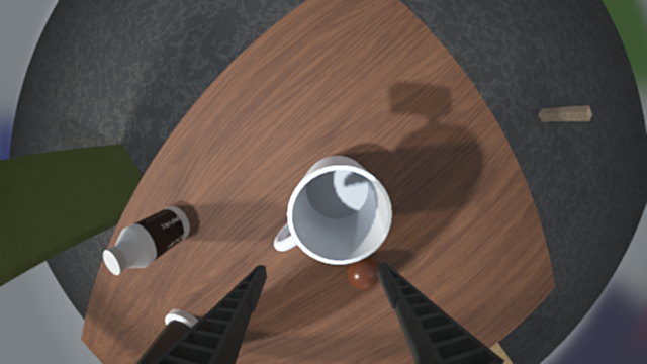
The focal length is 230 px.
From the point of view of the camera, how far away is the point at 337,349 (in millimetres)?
334

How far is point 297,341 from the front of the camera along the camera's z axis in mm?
333

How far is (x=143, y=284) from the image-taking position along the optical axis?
331mm

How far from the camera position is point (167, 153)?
28.1 cm

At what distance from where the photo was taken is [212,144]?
27.7 centimetres

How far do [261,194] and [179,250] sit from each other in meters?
0.178

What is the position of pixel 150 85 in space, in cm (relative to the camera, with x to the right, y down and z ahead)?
(-115.1, -64.1, 114.1)

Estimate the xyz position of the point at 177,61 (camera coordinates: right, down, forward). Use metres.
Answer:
(-0.916, -0.757, 1.111)

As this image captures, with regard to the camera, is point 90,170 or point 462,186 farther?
point 90,170

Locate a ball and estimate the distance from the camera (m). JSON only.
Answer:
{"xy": [363, 273], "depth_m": 0.260}

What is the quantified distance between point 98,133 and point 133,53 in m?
0.713

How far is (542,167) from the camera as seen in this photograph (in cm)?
114.2

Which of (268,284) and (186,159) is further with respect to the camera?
(268,284)

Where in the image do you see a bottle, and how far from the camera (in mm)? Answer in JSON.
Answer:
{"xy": [147, 240], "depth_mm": 208}

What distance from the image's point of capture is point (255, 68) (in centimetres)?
25.8

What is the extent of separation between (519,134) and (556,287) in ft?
5.960

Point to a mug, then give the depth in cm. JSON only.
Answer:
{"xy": [337, 212], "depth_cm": 28.3}

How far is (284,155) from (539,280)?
0.556 metres

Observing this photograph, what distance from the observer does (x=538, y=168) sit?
3.760 feet

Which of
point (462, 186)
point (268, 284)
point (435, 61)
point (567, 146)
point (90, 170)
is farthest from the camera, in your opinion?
point (567, 146)
